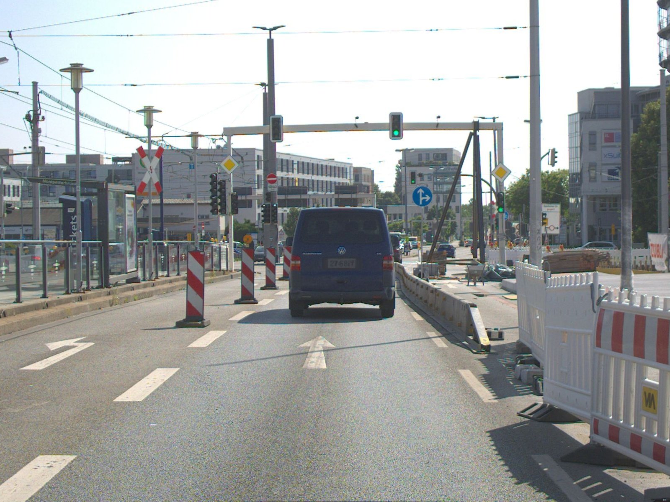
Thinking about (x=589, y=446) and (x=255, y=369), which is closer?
(x=589, y=446)

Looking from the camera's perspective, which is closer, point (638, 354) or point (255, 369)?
point (638, 354)

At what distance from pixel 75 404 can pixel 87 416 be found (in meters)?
0.76

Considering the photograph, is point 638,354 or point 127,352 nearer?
point 638,354

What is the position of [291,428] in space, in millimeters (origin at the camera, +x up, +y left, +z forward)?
(-1340, 333, 10922)

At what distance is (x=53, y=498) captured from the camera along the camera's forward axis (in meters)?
8.03

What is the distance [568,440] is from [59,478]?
373cm

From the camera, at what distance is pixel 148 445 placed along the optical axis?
10.0 m

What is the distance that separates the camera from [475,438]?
10459 mm

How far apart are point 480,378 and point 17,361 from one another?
212 inches

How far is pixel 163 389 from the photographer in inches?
533

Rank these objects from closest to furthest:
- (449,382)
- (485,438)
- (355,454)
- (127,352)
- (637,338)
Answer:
(637,338)
(355,454)
(485,438)
(449,382)
(127,352)

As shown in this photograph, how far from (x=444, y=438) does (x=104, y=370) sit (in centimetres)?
605

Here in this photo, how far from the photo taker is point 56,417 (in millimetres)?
11528

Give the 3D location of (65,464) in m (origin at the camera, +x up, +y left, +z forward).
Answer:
(-1.36, 1.72, 9.20)

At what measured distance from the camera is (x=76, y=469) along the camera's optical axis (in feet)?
29.6

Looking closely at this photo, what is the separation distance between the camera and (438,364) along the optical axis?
16175 millimetres

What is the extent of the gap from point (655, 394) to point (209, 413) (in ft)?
14.8

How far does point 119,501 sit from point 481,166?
1923 inches

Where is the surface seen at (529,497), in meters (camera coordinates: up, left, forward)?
(-1.40, -1.11, 8.17)

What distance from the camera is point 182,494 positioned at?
8.26 meters

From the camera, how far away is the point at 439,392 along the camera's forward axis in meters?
13.5

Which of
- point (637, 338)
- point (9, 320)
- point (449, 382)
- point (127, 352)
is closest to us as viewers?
point (637, 338)
